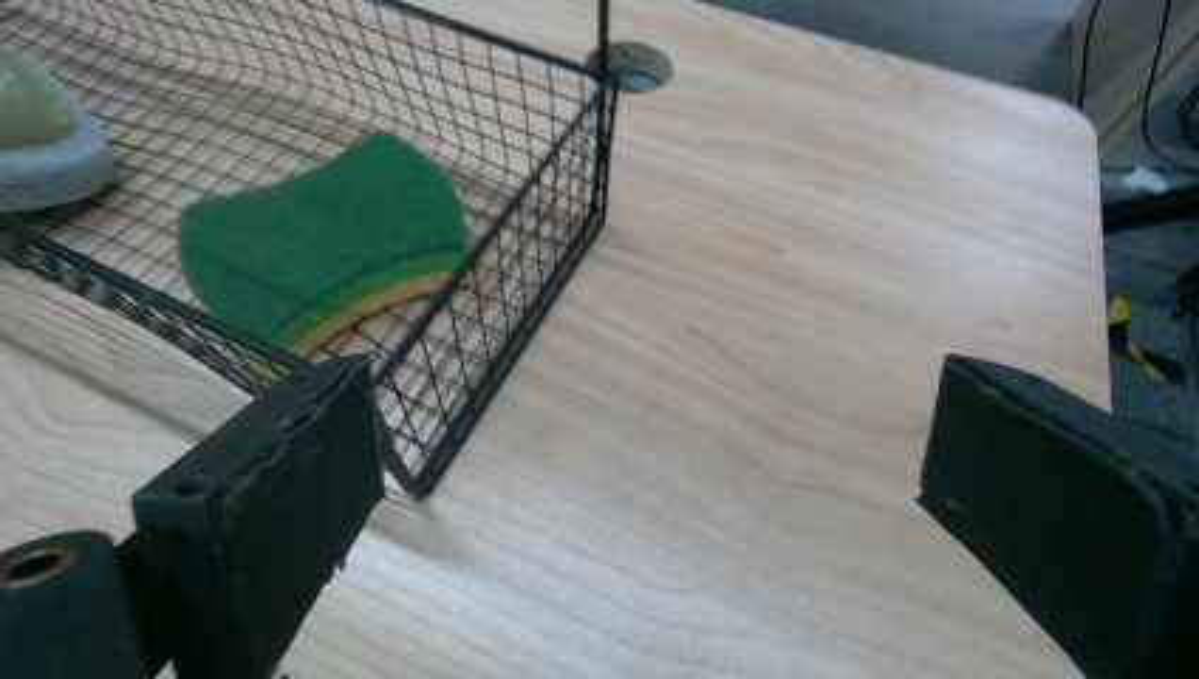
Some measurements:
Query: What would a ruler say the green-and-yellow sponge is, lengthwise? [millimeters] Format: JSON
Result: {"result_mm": 96}
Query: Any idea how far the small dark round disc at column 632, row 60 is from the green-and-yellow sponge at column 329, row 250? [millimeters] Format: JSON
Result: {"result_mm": 212}
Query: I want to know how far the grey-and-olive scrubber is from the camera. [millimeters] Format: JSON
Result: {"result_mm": 239}
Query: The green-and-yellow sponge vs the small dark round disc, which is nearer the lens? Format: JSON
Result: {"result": "green-and-yellow sponge"}
